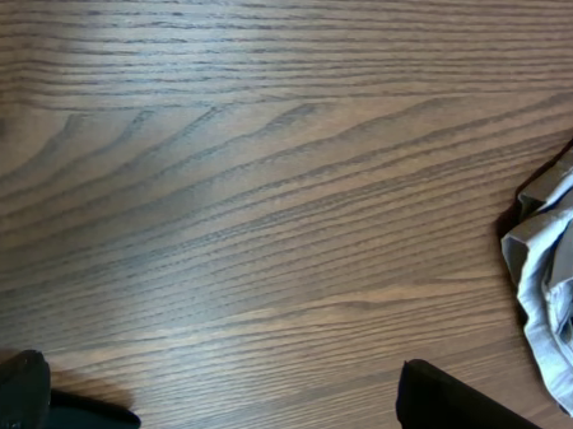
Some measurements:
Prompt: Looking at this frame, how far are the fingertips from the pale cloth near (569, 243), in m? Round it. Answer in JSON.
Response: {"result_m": 0.30}

